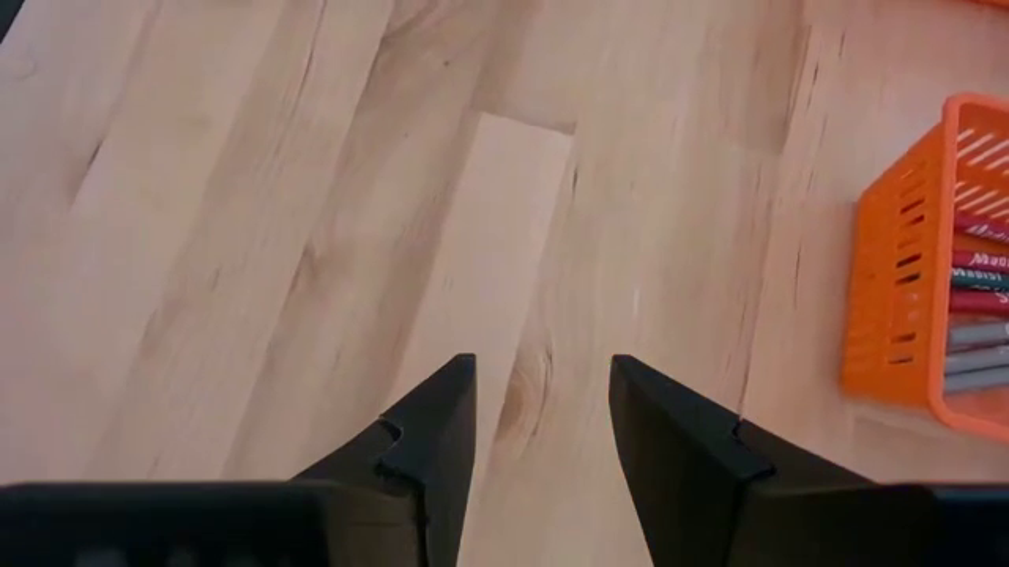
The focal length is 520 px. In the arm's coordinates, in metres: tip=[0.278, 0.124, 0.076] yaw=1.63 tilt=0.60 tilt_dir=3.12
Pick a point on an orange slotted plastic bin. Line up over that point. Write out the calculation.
Orange slotted plastic bin: pixel (948, 178)
Where the gripper would land: (516, 392)
Offset right in the picture ≈ 0.137 m
Offset up in the picture ≈ 0.067 m
Picture right, in the arm's axes = (cos(yaw), sin(yaw)) = (cos(1.63), sin(1.63)) = (-0.059, 0.998)
Picture up, in the arm's axes = (-sin(yaw), cos(yaw)) = (-0.998, -0.059)
Move = offset right × picture right + offset up × picture up = 0.137 × (-0.059, 0.998) + 0.067 × (-0.998, -0.059) = (-0.075, 0.133) m
Target = tip + move = (0.278, 0.124) + (-0.075, 0.133) = (0.203, 0.257) m
Length of the move = √((-0.075)² + 0.133²) = 0.153 m
Lined up already (within 0.02 m)? 0.153 ≥ 0.02, so no
